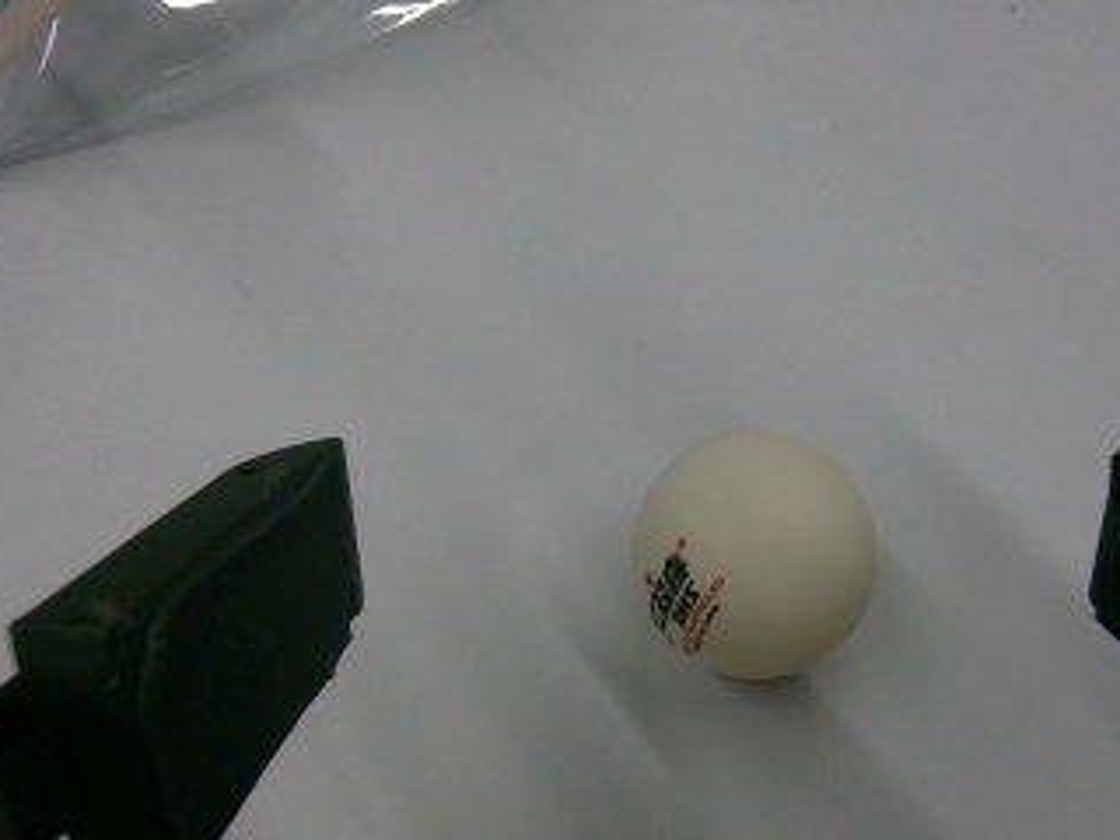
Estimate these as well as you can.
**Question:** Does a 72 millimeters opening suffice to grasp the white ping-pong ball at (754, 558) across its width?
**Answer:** Yes.

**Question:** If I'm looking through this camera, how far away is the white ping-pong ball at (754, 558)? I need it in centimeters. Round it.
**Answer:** 11

